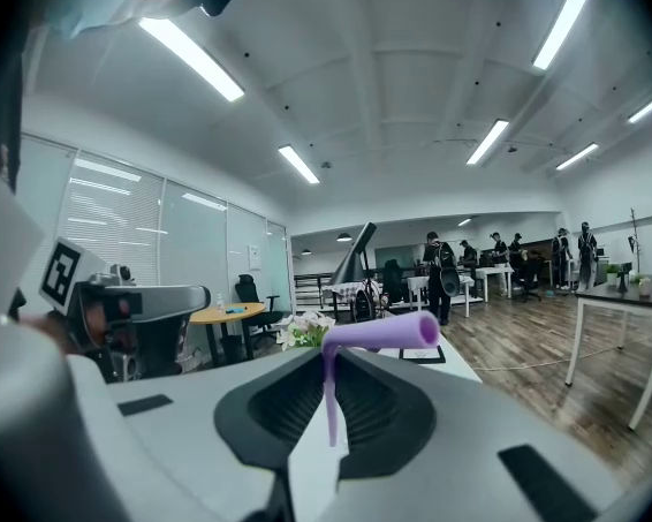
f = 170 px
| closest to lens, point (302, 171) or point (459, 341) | point (459, 341) |
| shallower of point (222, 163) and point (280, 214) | point (222, 163) |
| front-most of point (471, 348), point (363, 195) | point (471, 348) |
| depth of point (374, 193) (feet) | 13.4 |
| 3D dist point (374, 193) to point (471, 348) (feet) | 12.4 |
